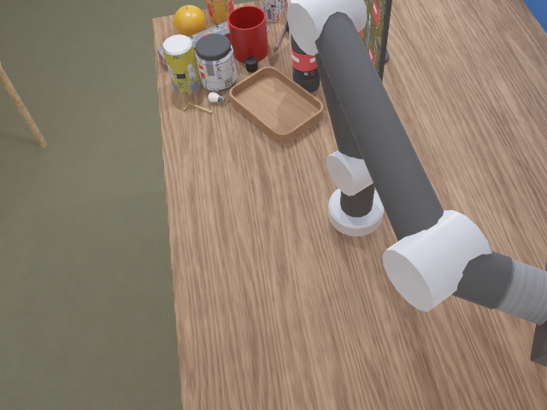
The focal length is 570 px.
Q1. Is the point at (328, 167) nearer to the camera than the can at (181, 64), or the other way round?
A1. That would be the point at (328, 167).

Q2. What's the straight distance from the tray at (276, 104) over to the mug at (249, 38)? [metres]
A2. They're about 0.17 m apart.

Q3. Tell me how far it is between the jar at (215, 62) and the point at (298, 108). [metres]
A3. About 0.21 m, straight-line.

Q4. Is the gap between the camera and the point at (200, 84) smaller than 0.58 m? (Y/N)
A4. N

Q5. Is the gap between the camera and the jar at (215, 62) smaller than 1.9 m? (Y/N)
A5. Y

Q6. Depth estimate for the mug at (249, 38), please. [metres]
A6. Somewhere near 1.29 m.

